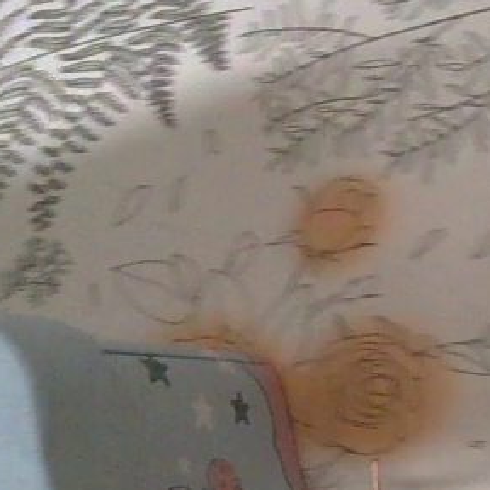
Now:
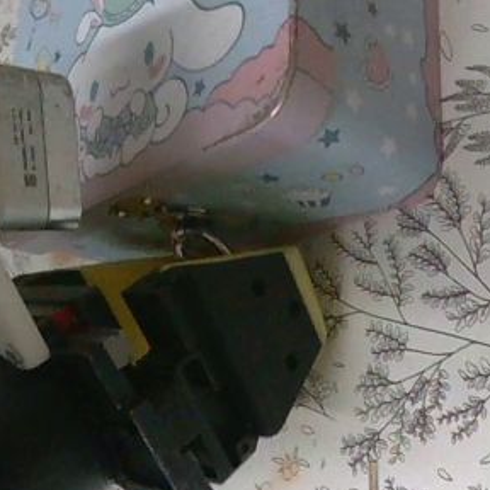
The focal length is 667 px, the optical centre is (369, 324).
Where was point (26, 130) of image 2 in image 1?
moved
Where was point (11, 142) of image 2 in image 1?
moved
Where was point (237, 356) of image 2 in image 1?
out of view
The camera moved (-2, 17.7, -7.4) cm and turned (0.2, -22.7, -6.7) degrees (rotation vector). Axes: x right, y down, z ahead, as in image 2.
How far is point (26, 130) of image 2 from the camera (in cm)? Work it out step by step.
Match in image 1: it moved, so can't triangulate
Depth ≈ 17.1 cm
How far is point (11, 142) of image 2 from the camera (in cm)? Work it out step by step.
Match in image 1: it moved, so can't triangulate
Depth ≈ 16.7 cm
